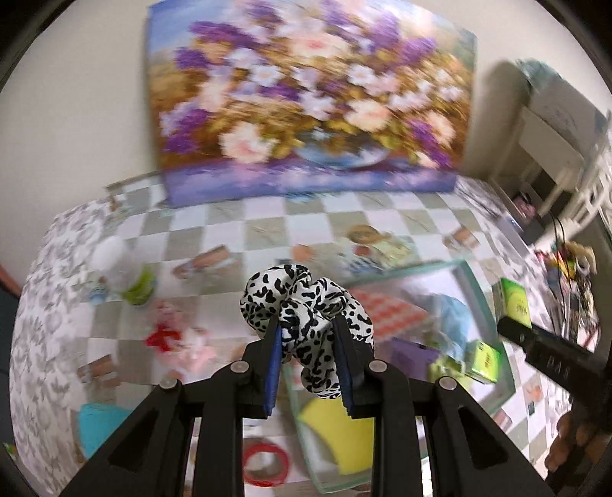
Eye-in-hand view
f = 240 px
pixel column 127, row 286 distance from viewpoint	22.3 cm
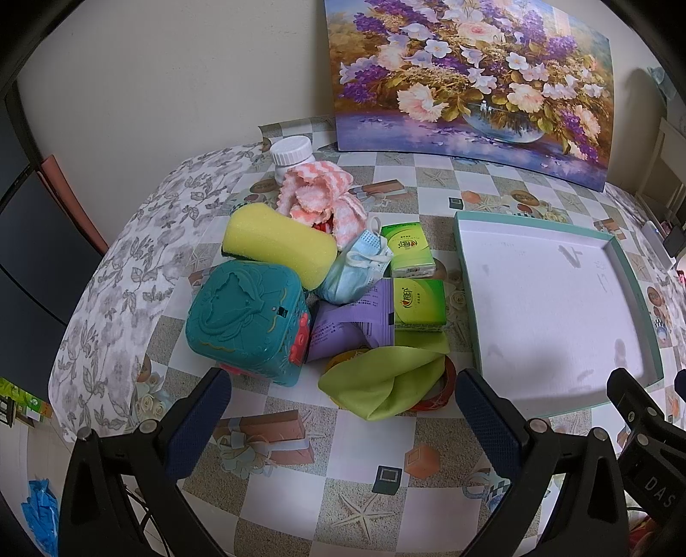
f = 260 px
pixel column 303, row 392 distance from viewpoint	22.0 cm
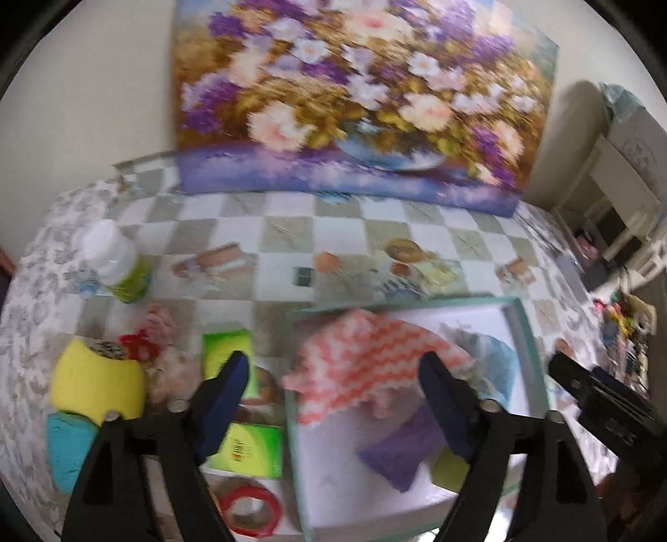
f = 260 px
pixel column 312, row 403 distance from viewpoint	19.3 cm
